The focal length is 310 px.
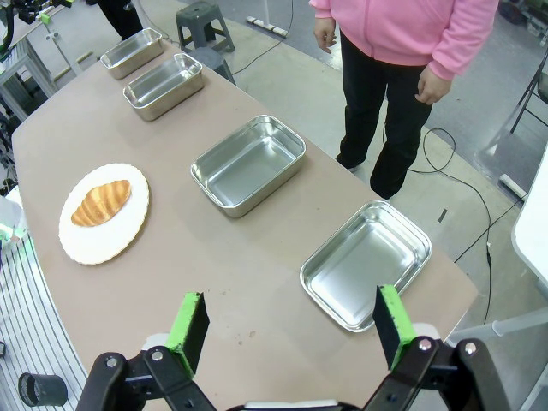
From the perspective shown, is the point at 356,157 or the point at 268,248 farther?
the point at 356,157

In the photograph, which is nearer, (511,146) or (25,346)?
(25,346)

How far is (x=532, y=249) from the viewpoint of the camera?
0.45 meters

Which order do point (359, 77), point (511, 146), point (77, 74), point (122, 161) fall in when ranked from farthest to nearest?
point (77, 74) > point (511, 146) > point (359, 77) > point (122, 161)

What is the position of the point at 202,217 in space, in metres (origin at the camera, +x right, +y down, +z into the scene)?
(-0.127, 0.010, 0.533)

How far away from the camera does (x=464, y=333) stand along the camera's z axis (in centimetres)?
93.4

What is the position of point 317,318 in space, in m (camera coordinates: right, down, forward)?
(0.064, 0.159, 0.441)

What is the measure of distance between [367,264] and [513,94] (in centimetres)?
242.9

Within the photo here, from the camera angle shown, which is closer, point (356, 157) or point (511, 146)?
point (356, 157)

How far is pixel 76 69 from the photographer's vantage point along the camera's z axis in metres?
1.71

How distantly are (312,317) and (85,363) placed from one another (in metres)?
0.41

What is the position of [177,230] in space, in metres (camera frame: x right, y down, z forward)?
(-0.171, 0.033, 0.527)

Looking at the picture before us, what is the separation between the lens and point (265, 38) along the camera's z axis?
7.454 ft

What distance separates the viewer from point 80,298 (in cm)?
48.1

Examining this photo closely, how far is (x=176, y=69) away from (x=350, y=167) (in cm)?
109.3

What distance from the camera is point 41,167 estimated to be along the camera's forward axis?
25.35 inches

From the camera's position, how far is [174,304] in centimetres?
46.7

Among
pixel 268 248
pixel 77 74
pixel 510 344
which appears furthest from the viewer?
pixel 77 74

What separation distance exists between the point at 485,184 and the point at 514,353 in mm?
956

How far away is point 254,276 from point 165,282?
5.96 inches

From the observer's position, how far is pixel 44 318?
2.009 feet

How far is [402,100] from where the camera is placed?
0.89 metres

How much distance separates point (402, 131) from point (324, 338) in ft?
2.81
